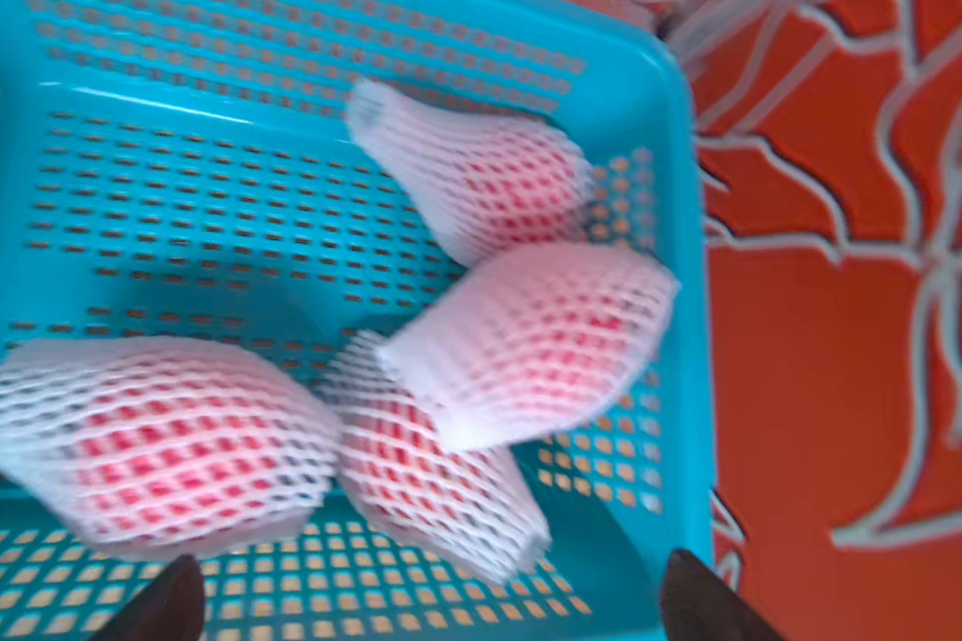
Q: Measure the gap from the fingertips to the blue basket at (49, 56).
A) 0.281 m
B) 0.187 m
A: A
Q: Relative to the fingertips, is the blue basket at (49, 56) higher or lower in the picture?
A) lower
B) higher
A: B
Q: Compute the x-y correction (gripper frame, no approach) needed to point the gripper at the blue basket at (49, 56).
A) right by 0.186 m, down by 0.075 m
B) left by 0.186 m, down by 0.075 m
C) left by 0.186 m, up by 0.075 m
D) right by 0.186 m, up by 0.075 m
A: C
